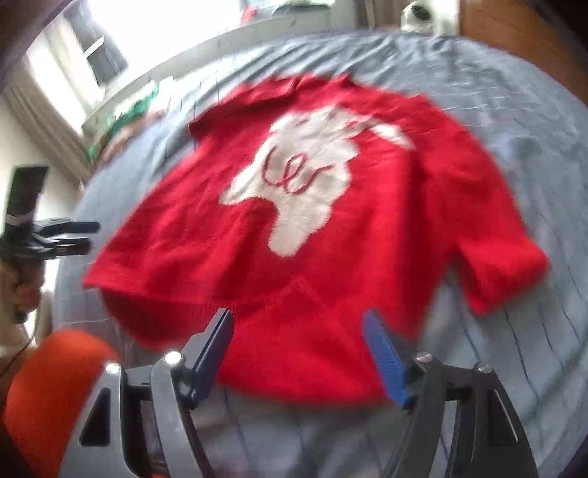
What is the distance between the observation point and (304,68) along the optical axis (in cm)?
34.2

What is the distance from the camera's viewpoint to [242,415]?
13.2 cm

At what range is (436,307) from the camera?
139 millimetres

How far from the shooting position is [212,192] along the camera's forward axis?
21.8 cm

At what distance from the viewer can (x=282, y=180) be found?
20.7 cm

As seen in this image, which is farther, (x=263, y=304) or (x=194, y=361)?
(x=263, y=304)

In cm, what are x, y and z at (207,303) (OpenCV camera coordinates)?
(-7.3, 4.3, 16.9)

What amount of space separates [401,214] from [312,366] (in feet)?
0.429

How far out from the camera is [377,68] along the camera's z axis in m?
0.322

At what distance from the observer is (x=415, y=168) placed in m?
0.186

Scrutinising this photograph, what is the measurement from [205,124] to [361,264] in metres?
0.301

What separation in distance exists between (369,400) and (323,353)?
4.8 centimetres

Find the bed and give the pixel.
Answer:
(532, 121)

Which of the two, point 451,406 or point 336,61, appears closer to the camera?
point 451,406

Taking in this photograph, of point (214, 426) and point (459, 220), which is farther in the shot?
point (459, 220)

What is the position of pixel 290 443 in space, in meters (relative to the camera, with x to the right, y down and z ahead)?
(-0.005, 0.139, 0.119)

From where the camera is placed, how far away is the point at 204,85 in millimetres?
387

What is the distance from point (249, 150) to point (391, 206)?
165mm
